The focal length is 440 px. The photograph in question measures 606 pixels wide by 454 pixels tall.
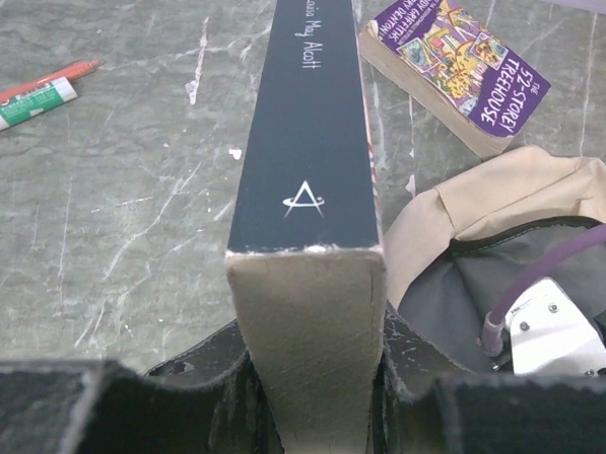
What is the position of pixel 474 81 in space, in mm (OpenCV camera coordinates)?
(187, -159, 461)

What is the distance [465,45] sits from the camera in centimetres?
47.9

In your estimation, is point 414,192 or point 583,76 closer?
point 414,192

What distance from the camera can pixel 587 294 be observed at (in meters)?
0.366

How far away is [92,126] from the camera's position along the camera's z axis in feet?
1.383

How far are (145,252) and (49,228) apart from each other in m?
0.080

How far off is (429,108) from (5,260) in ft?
1.376

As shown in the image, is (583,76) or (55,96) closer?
(55,96)

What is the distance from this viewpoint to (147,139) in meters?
0.424

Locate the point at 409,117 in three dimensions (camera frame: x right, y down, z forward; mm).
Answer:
(117, -120, 469)

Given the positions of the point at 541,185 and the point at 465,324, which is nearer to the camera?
the point at 465,324

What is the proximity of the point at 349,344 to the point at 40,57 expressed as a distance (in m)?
0.475

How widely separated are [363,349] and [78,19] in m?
0.494

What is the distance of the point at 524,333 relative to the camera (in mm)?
247

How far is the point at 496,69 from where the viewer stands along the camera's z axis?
474 millimetres

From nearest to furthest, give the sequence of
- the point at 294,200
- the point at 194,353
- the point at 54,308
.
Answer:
1. the point at 294,200
2. the point at 194,353
3. the point at 54,308

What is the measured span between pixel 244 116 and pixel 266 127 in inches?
14.92

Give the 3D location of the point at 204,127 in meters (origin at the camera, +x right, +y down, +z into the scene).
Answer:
(-0.093, -0.096, 0.435)

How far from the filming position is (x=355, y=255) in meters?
0.058

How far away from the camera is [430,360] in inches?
3.06

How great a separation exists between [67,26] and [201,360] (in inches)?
18.65

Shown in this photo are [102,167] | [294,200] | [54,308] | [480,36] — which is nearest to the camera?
[294,200]

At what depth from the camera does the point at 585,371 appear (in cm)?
24.1
